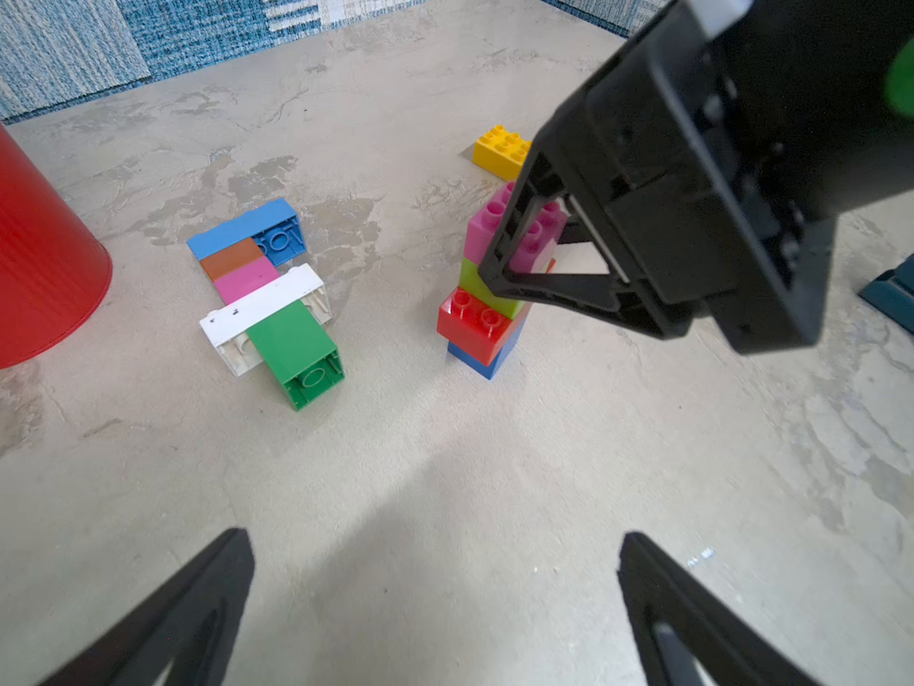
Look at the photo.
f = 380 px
> Give the two-axis move, ignoring depth, that centers the gripper on the pink brick @ (257, 272). Use cm.
10.2 left; 1.8 up
> Give the two-axis move, ignoring depth, that centers the gripper on the yellow brick @ (501, 148). Use cm.
5.1 right; 7.1 up
> What advance is still needed to bring the fingertips level with the pink brick @ (257, 272)? Use cm. Digits only.
14.4
> How far ahead, along the approach direction, is the yellow brick @ (501, 148) from the gripper fingers? Use cm. Digits only.
28.5
